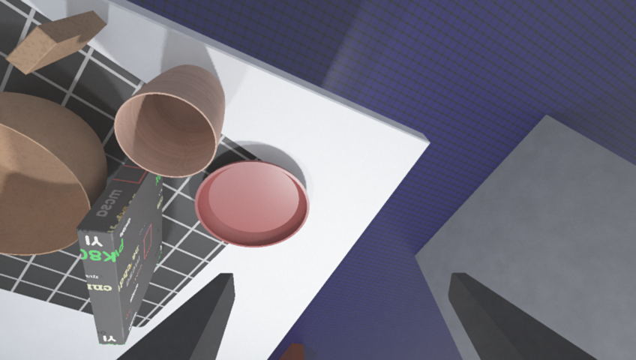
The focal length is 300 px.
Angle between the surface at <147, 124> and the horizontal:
87°
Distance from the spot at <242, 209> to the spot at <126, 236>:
156 millimeters
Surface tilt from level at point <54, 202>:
66°
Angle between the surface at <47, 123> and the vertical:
8°
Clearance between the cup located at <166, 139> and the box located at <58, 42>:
55 millimeters
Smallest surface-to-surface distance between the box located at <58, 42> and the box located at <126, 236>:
106 millimeters
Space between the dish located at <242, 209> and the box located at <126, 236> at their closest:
44 millimeters
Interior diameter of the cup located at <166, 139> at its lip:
76 millimeters
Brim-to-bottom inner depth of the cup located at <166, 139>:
93 millimeters
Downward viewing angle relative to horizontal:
54°
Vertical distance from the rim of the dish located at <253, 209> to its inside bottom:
18 millimeters
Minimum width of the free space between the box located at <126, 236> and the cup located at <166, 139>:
41 millimeters
